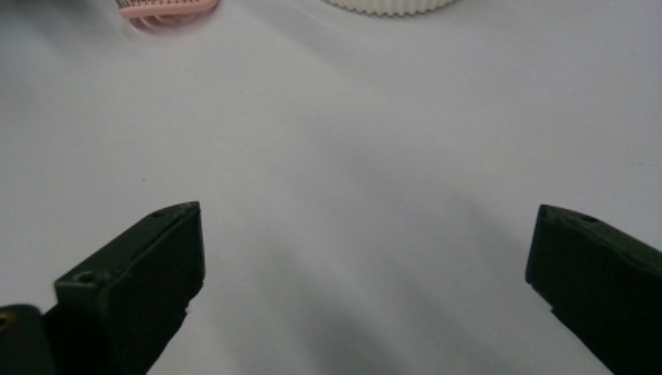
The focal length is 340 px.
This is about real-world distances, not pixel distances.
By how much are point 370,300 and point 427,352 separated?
2.7cm

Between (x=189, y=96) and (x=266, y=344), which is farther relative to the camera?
(x=189, y=96)

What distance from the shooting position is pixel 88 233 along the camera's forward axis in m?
0.16

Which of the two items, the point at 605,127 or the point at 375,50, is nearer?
the point at 605,127

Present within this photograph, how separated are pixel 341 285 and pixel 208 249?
0.06 m

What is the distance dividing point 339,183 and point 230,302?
7.2 cm

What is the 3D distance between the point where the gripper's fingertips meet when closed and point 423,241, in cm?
4.8

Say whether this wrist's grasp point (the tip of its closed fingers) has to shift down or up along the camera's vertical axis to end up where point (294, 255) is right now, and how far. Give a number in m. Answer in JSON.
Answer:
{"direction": "down", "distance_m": 0.023}

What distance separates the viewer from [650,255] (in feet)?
0.20

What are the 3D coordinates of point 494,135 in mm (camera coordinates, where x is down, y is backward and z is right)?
(-26, -172, 83)

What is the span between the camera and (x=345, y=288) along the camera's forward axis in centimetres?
13.8

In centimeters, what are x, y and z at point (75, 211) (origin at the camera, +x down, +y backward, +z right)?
(1.2, -16.9, -12.8)

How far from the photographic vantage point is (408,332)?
0.417 feet

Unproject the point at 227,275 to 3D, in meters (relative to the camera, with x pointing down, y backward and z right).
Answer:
(0.038, -0.145, -0.044)

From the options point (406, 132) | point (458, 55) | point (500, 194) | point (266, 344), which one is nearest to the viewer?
point (266, 344)

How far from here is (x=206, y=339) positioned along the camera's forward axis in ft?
0.43

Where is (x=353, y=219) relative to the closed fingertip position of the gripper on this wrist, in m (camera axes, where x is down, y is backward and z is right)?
(0.008, -0.041, 0.002)

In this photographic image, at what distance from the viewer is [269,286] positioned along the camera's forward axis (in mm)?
141

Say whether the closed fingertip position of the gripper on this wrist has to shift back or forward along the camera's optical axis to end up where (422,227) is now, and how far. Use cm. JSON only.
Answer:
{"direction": "forward", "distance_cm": 3.7}

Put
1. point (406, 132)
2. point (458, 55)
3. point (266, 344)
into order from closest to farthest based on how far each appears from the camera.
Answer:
point (266, 344) → point (406, 132) → point (458, 55)

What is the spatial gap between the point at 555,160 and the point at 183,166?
0.18 m

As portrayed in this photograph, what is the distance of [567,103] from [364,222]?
12.8cm

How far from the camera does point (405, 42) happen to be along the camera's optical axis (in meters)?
0.21

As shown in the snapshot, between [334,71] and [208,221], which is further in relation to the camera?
[334,71]

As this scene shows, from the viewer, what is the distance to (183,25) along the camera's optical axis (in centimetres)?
24.7

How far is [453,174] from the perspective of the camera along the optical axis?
0.16m

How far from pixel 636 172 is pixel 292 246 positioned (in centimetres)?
16.0
